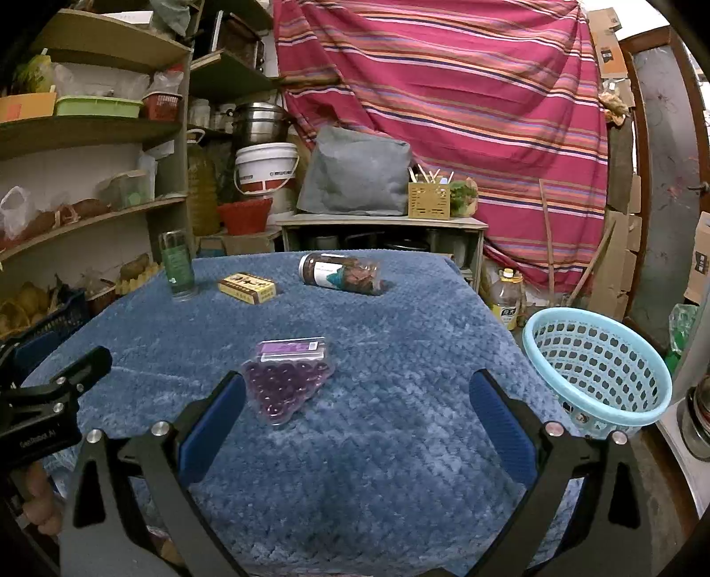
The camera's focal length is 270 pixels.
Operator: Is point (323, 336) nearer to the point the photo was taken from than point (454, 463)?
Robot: No.
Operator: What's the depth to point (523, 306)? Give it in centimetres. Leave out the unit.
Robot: 125.1
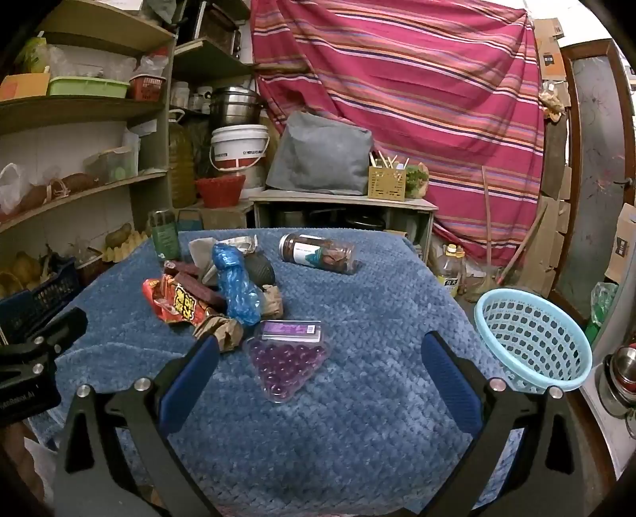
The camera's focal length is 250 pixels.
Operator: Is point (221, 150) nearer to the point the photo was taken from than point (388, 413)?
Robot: No.
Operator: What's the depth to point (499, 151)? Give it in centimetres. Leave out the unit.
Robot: 110.4
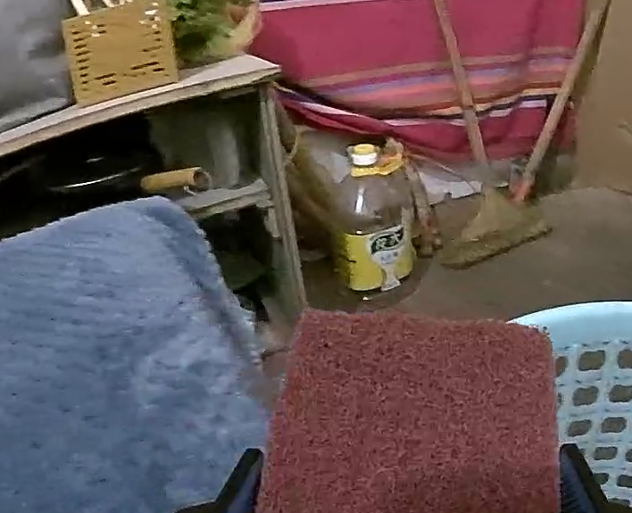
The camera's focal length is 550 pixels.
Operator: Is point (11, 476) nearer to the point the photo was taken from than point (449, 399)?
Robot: No.
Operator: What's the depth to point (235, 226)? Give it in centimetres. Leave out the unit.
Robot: 106.7
